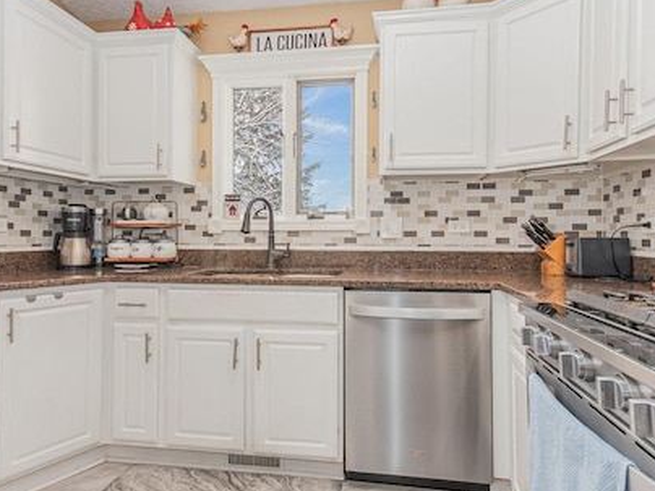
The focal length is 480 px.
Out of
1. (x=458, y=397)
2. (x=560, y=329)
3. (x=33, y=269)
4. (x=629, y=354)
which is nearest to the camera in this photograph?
(x=629, y=354)

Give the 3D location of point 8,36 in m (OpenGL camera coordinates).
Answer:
(-1.45, 0.95, -2.11)

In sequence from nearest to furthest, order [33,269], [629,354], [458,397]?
[629,354]
[458,397]
[33,269]

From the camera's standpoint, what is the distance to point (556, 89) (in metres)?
2.14

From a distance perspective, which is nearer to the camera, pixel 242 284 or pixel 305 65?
pixel 242 284

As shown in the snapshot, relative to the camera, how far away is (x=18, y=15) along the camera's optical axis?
2150 mm

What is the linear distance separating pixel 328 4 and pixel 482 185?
1419 mm

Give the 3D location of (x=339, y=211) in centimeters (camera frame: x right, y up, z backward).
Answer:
(7, 21, -290)

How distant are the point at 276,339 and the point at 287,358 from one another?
102 millimetres

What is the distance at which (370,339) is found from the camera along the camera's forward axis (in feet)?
7.03

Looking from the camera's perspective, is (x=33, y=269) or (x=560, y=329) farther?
(x=33, y=269)

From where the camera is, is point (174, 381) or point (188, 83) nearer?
point (174, 381)

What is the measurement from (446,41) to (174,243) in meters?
1.87

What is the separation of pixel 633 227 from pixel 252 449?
6.65 feet

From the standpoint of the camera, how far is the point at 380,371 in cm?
213

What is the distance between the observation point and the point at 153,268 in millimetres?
2712

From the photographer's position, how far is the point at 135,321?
2.33 meters

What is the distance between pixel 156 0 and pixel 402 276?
223 cm

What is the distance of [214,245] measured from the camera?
2.94 m

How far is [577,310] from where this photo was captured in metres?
1.24

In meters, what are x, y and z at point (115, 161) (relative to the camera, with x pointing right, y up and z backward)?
(-1.21, 0.49, -2.70)

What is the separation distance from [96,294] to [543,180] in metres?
2.41

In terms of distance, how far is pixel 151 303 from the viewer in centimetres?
232
